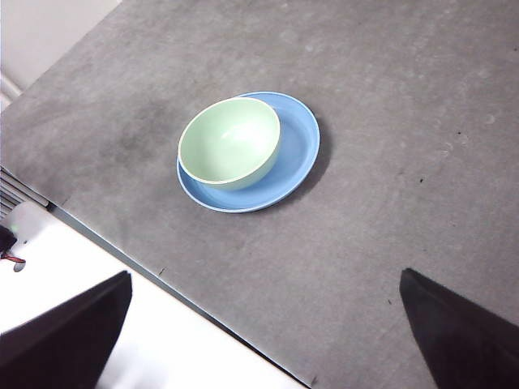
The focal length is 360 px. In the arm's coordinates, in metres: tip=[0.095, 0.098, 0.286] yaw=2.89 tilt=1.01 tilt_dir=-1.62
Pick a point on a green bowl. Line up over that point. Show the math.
Green bowl: pixel (229, 143)
Where the gripper would land: (355, 388)
Offset right in the picture ≈ -0.129 m
Offset up in the picture ≈ 0.302 m
Picture right, in the arm's axes = (cos(yaw), sin(yaw)) = (cos(2.89), sin(2.89)) = (-0.969, 0.249)
Picture up, in the arm's axes = (-sin(yaw), cos(yaw)) = (-0.249, -0.969)
Move = offset right × picture right + offset up × picture up = -0.129 × (-0.969, 0.249) + 0.302 × (-0.249, -0.969) = (0.050, -0.325) m
New position = tip + move = (0.095, 0.098) + (0.050, -0.325) = (0.145, -0.227) m
Distance to move = √(0.050² + (-0.325)²) = 0.329 m
Lined up before the move (within 0.02 m)? 0.329 ≥ 0.02, so no
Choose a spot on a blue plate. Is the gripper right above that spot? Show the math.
Blue plate: pixel (300, 129)
Where the gripper would land: (355, 388)
Offset right in the picture ≈ -0.030 m
Offset up in the picture ≈ 0.309 m
Picture right, in the arm's axes = (cos(yaw), sin(yaw)) = (cos(2.89), sin(2.89)) = (-0.969, 0.249)
Picture up, in the arm's axes = (-sin(yaw), cos(yaw)) = (-0.249, -0.969)
Move = offset right × picture right + offset up × picture up = -0.030 × (-0.969, 0.249) + 0.309 × (-0.249, -0.969) = (-0.048, -0.307) m
New position = tip + move = (0.095, 0.098) + (-0.048, -0.307) = (0.047, -0.209) m
Distance to move = √((-0.048)² + (-0.307)²) = 0.311 m
Lined up (within 0.02 m)? 0.311 ≥ 0.02, so no
